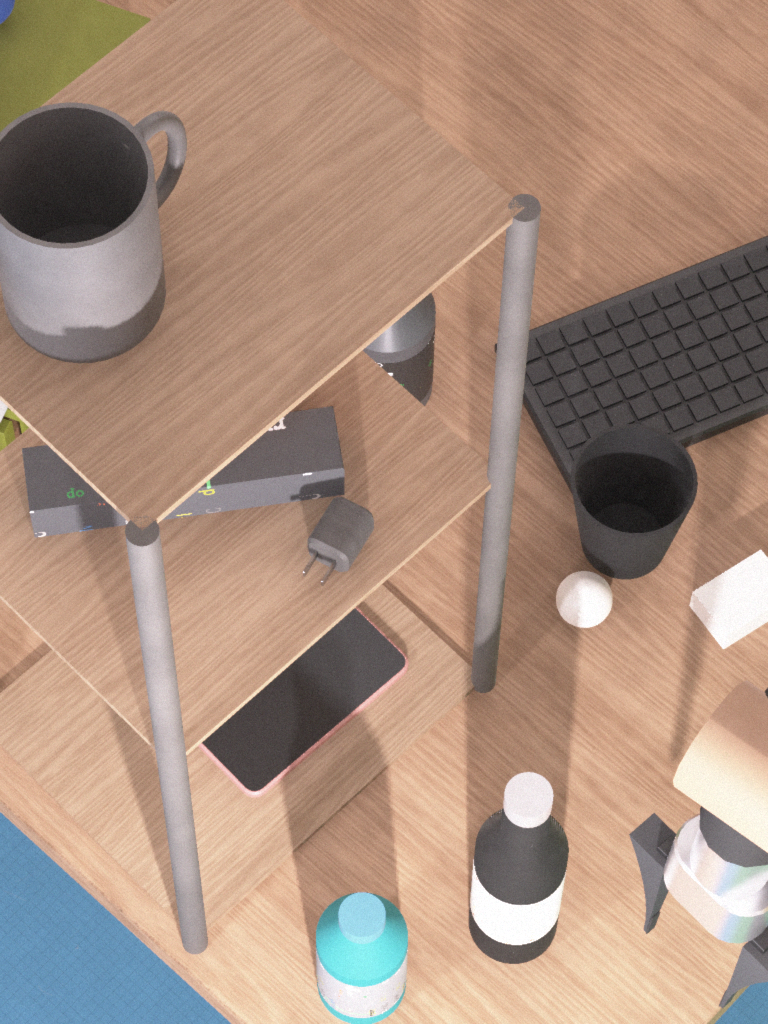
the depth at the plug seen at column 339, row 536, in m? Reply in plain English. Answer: From the viewpoint of this photo, the plug seen at column 339, row 536 is 1.99 metres away.
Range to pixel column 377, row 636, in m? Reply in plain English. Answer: Pixel column 377, row 636 lies at roughly 2.32 metres from the camera.
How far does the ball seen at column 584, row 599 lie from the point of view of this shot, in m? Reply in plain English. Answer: From the lens, the ball seen at column 584, row 599 is about 2.30 metres away.
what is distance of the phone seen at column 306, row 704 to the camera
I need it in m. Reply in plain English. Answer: Along the camera's viewing axis, the phone seen at column 306, row 704 is 2.29 metres out.
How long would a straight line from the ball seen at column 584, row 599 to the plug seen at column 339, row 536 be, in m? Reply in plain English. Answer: The real-world distance between the ball seen at column 584, row 599 and the plug seen at column 339, row 536 is approximately 0.36 metres.
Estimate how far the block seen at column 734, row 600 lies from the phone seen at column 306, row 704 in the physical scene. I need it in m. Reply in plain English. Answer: Measured in 3D, the distance from the phone seen at column 306, row 704 to the block seen at column 734, row 600 is 0.31 metres.
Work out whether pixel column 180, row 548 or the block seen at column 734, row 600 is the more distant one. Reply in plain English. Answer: Of pixel column 180, row 548 and the block seen at column 734, row 600, the one with the larger depth is the block seen at column 734, row 600.
